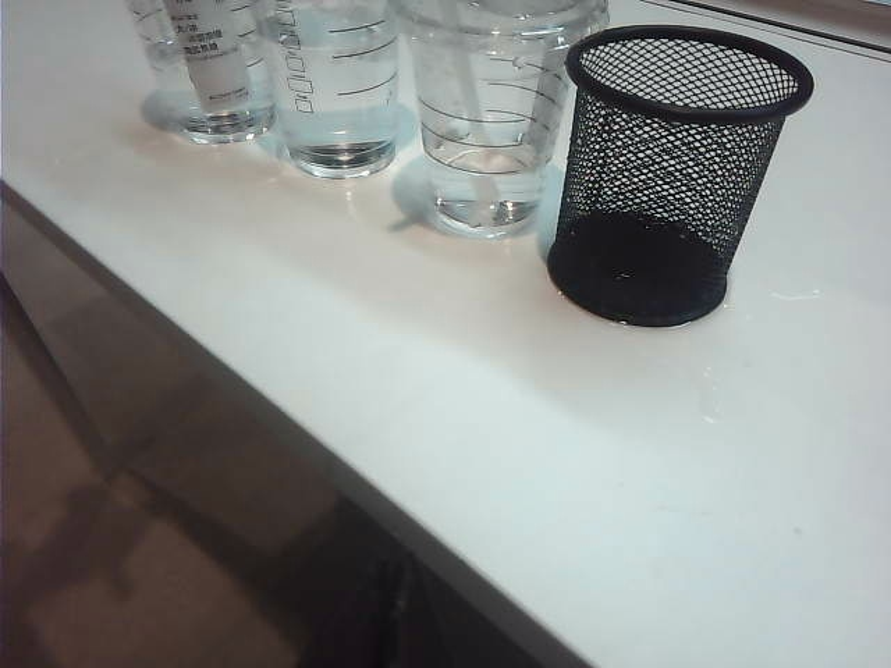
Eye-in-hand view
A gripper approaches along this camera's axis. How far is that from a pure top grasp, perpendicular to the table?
approximately 46 degrees
